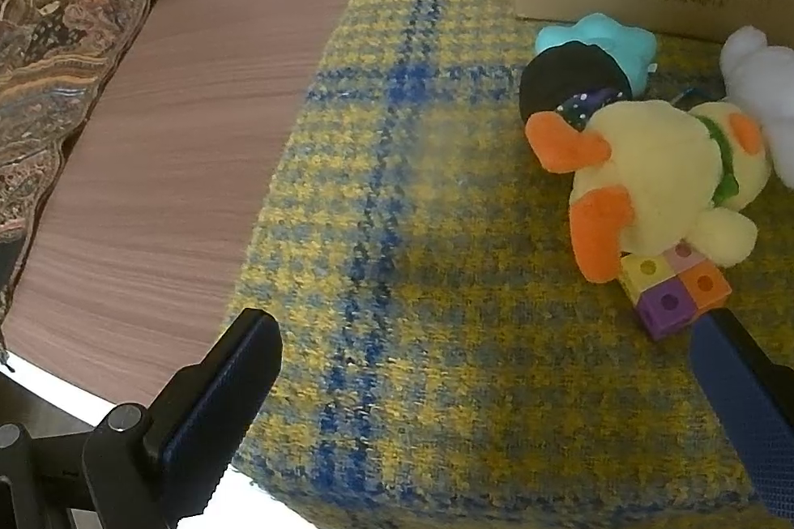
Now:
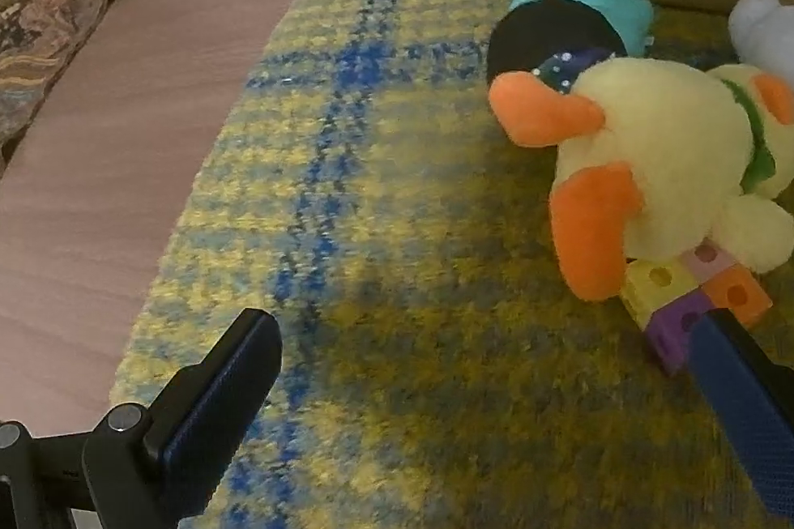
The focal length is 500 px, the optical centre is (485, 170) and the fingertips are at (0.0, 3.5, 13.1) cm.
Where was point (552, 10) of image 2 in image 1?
[572, 55]
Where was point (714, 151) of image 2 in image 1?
[688, 178]
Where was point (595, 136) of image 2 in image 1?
[601, 166]
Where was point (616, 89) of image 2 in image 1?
[619, 128]
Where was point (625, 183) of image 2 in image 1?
[621, 202]
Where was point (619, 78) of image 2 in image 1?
[621, 119]
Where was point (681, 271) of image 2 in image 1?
[663, 264]
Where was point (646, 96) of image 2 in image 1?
[640, 135]
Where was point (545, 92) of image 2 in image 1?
[566, 130]
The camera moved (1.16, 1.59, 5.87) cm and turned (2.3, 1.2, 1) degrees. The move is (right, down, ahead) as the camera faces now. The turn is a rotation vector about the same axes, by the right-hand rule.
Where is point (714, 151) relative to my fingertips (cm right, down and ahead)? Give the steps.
In image 1: (688, 178)
Lens distortion: noticeable, but triangulation still works here
Corrected for the turn = (688, 178) rotated by (-2.3, -1.2, -1) degrees = (676, 195)
Parallax in y = 195 − 151 = 44 px
Pixels from centre = 195 − 170 = 25 px
Depth = (focal length × move down − pixels from centre × move ahead) / parallax = (500 × 1.59 − 25 × 5.87) / 44 = (795 − 146.75) / 44 = 648.25 / 44 = 14.7 cm
Right of the camera ≈ 7.3 cm
Down from the camera ≈ -0.6 cm
From the fingertips = (right, down, depth) − fingertips = (7.3, -0.6, 14.7) − (0.0, 3.5, 13.1) = (7.3, -4.1, 1.6) cm
Between the fingers? no
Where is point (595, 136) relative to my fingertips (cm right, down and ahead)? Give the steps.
In image 1: (601, 166)
Lens distortion: small
Corrected for the turn = (601, 166) rotated by (-2.3, -1.2, -1) degrees = (590, 184)
Parallax in y = 184 − 136 = 48 px
Pixels from centre = 184 − 170 = 14 px
Depth = (focal length × move down − pixels from centre × move ahead) / parallax = (500 × 1.59 − 14 × 5.87) / 48 = (795 − 82.18) / 48 = 712.82 / 48 = 14.9 cm
Right of the camera = (x − centre x) × depth / focal length = (595 − 485) × 14.9 / 500 = 3.3 cm
Down from the camera = (y − centre y) × depth / focal length = (136 − 170) × 14.9 / 500 = -1.0 cm
From the fingertips = (right, down, depth) − fingertips = (3.3, -1.0, 14.9) − (0.0, 3.5, 13.1) = (3.3, -4.5, 1.8) cm
Between the fingers? no
